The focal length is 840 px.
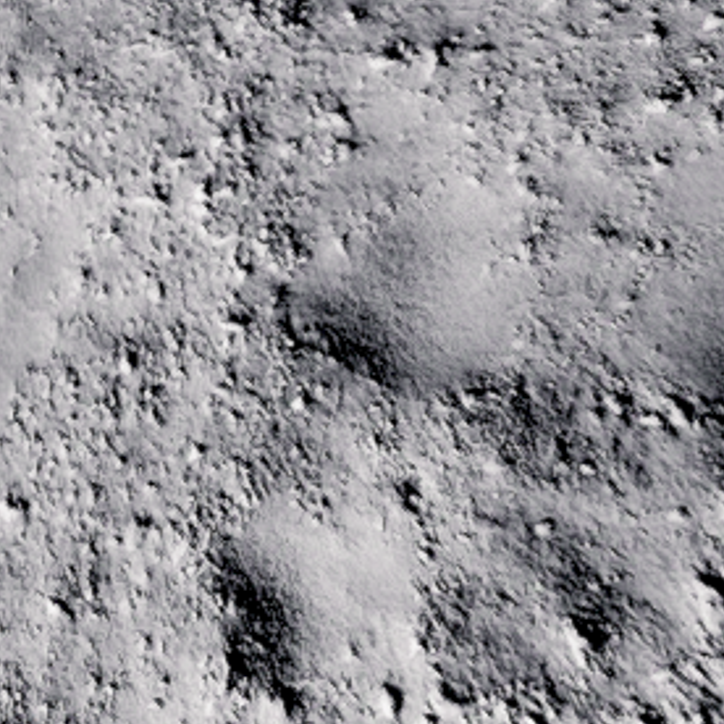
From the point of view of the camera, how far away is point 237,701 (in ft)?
9.89

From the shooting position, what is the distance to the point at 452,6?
404 centimetres

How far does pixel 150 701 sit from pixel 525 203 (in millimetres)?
2448

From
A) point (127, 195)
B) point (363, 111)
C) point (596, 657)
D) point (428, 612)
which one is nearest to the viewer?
point (596, 657)

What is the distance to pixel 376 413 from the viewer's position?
3.26 m

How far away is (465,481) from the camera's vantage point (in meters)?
3.00

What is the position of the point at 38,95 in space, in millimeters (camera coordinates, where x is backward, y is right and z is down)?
(-5003, -1862, -1504)

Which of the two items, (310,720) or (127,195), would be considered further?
(127,195)

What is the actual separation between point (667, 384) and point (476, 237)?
0.99 meters

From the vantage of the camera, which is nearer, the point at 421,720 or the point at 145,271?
the point at 421,720

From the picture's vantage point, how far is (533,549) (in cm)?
280

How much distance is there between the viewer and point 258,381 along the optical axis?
3551 millimetres

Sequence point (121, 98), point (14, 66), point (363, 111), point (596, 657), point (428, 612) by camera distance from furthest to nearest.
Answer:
point (14, 66)
point (121, 98)
point (363, 111)
point (428, 612)
point (596, 657)

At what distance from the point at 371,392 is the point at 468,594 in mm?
891

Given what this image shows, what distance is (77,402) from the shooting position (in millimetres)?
3936

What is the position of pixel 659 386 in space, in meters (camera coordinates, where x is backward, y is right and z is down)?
(-2.86, 1.02, 0.10)

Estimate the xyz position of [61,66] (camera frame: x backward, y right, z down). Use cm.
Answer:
(-502, -173, -167)

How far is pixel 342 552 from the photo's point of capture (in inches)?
121

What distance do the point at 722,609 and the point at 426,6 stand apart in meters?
3.01

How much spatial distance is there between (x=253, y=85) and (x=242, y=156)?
437mm

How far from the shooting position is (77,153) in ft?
15.2

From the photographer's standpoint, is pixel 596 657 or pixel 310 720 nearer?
pixel 596 657

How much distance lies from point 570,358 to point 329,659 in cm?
139
